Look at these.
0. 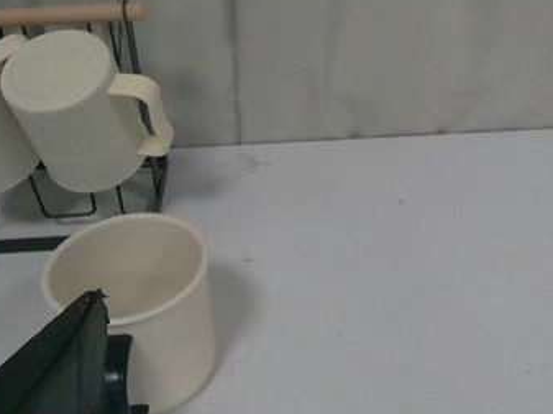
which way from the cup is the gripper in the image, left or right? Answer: Right.
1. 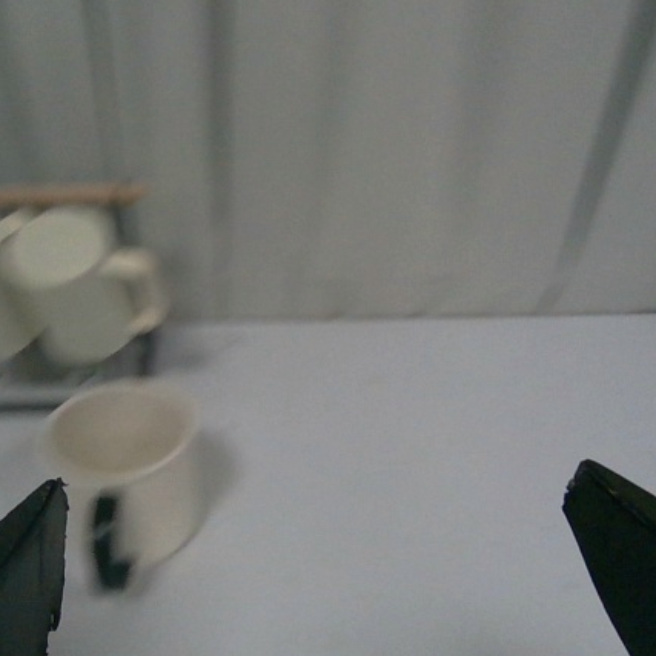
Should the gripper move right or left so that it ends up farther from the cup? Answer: Right.
